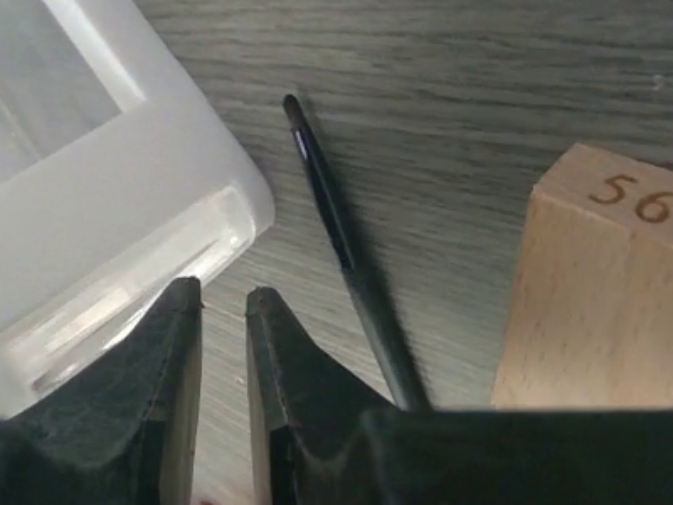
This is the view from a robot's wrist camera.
In this photo, of the spot at (239,318) and the spot at (651,34), the more distant one is the spot at (239,318).
The spot at (635,349) lies at roughly 10.2 centimeters from the camera.
Measured from the camera, the spot at (497,231) is 12.4 centimeters away.
